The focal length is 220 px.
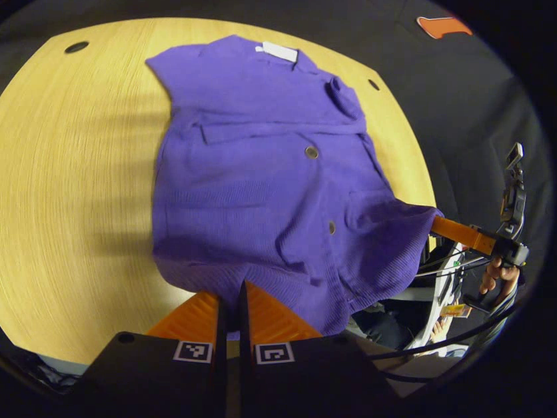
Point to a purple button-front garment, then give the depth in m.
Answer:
(267, 177), 0.300 m

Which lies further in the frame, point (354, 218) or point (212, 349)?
point (354, 218)

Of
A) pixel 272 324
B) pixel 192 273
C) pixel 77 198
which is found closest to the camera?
pixel 272 324

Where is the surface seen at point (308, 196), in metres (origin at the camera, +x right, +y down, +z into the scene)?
(0.046, -0.021, 0.319)

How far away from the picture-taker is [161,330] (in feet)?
0.248

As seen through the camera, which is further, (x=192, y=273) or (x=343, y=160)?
(x=343, y=160)

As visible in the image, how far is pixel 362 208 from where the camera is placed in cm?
37.5

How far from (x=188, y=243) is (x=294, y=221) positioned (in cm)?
14.8

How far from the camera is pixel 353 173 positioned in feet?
1.259

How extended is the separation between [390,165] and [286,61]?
0.377m

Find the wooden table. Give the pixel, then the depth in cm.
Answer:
(60, 177), 17.3 cm

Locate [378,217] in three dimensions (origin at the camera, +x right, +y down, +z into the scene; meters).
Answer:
(0.190, 0.018, 0.373)

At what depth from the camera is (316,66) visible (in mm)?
443

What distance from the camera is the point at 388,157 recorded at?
478 millimetres

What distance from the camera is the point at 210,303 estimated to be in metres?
0.108

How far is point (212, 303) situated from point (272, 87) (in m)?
0.415

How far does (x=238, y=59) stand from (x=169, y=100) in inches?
7.86

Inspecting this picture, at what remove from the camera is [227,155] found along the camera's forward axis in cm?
28.3

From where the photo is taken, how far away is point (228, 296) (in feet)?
0.390
